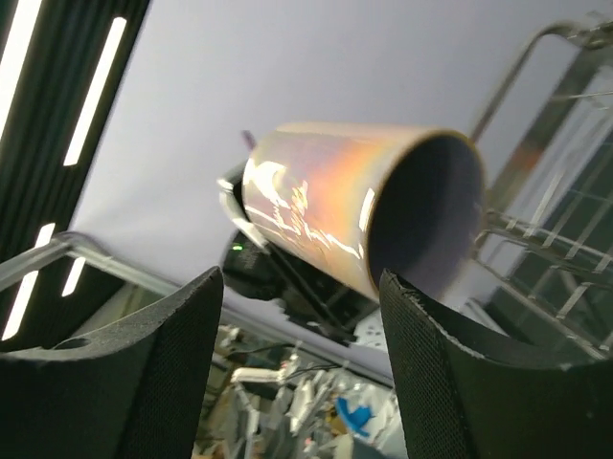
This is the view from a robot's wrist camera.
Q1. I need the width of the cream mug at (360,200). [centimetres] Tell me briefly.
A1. About 8.1 cm.

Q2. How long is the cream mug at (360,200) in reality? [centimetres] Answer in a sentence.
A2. It's 13.9 cm long.

